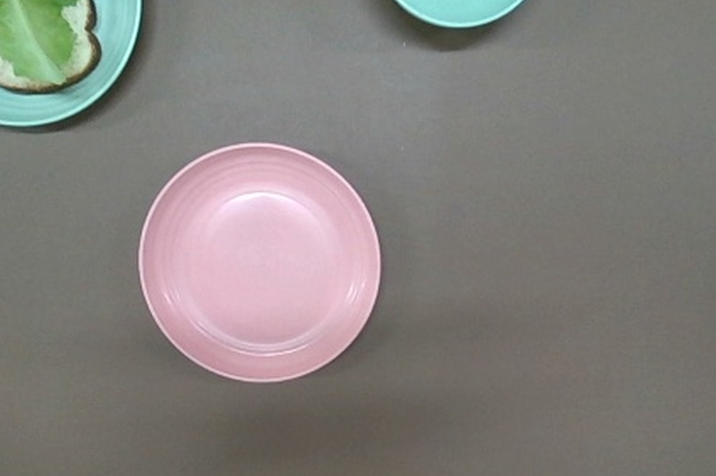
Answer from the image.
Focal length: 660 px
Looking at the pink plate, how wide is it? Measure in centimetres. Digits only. 19.6
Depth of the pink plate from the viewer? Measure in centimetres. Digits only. 56.0
